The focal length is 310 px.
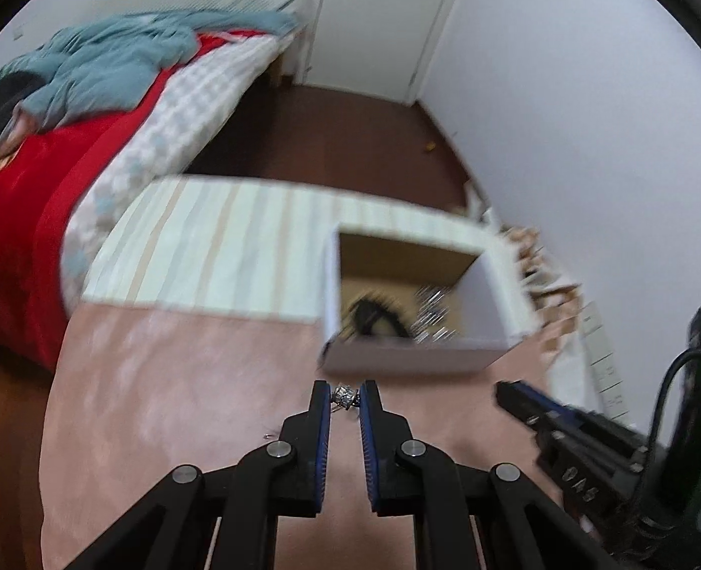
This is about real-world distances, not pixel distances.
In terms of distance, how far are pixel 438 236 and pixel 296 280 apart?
0.736 ft

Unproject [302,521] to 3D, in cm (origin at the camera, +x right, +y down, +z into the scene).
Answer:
(-3.8, 18.7, 18.9)

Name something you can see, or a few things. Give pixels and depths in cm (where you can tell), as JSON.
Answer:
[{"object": "silver chain necklace", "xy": [344, 395]}, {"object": "striped cloth", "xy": [220, 249], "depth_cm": 32.6}]

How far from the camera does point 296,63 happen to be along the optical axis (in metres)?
1.770

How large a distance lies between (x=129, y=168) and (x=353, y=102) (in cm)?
191.1

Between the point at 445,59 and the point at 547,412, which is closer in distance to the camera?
the point at 547,412

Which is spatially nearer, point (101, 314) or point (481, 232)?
point (101, 314)

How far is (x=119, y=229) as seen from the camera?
1.002ft

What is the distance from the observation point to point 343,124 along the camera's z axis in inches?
62.28

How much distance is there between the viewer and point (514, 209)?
1.106 meters

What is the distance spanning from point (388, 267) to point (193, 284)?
0.211 m

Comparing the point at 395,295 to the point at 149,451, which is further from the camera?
the point at 395,295

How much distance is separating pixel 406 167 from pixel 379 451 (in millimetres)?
1529

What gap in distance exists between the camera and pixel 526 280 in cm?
76.0

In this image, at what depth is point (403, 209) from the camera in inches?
17.79

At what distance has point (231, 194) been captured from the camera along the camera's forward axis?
385 mm

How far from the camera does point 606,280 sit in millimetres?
664

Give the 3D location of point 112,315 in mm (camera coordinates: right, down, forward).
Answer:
(-244, 26, 245)
